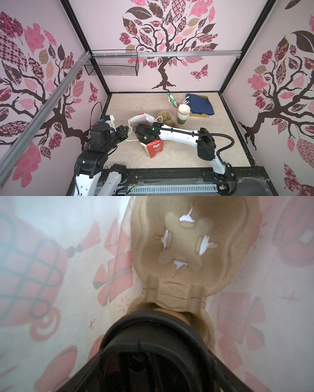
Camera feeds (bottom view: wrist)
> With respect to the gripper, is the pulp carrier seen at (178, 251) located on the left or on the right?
right
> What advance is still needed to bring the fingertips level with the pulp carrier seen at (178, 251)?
about 6.5 cm
